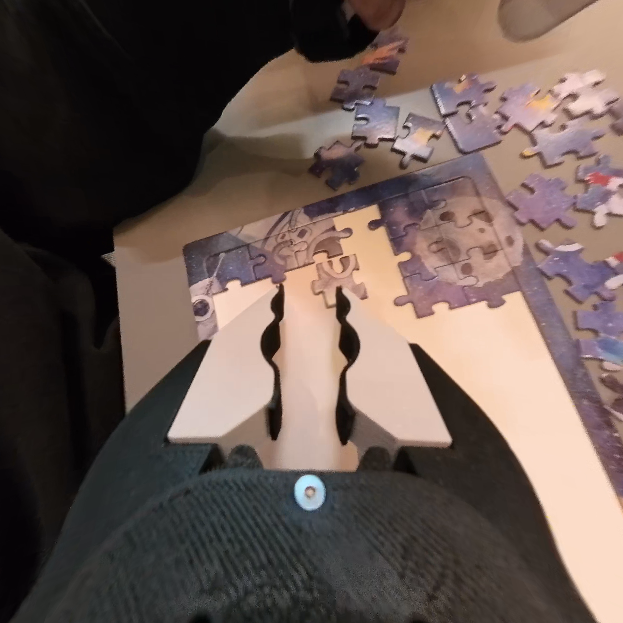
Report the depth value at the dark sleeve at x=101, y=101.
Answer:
Approximately 14.2 centimeters.
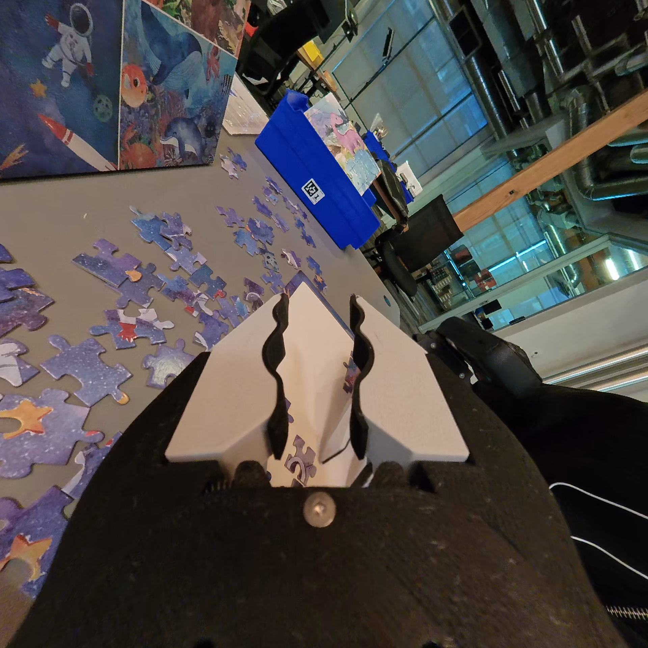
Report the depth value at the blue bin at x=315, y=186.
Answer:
Approximately 53.5 centimeters.
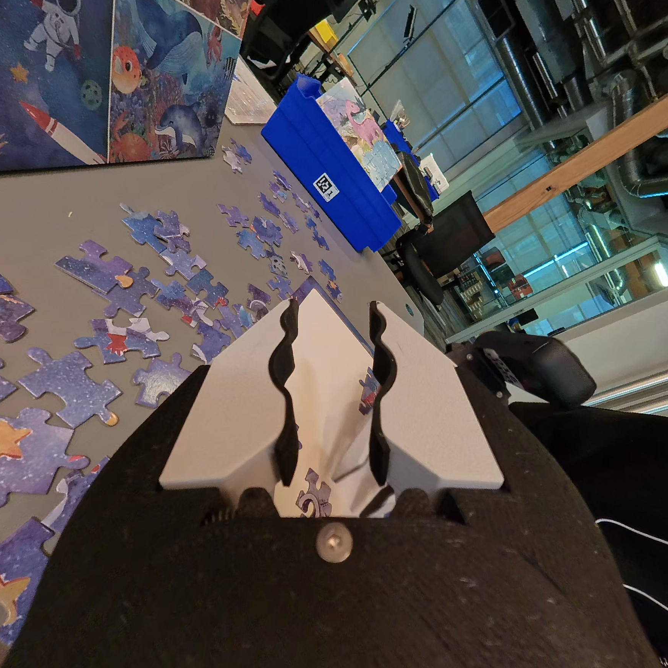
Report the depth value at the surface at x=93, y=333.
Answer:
Approximately 17.1 centimeters.
